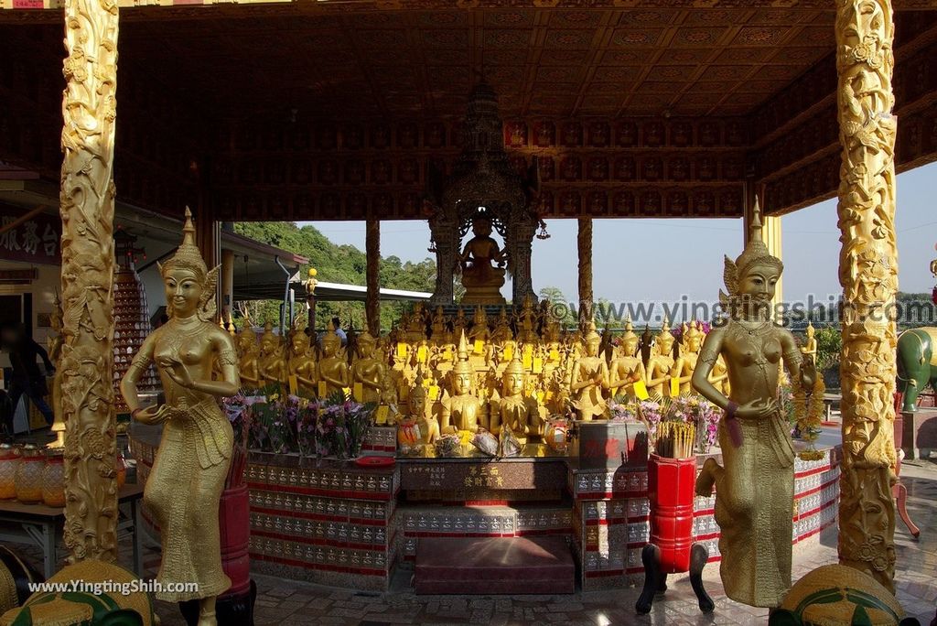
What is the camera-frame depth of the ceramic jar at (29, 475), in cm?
437.9
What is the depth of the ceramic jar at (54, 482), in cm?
431.6
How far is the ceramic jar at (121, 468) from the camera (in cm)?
478.9
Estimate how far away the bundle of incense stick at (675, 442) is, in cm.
446.5
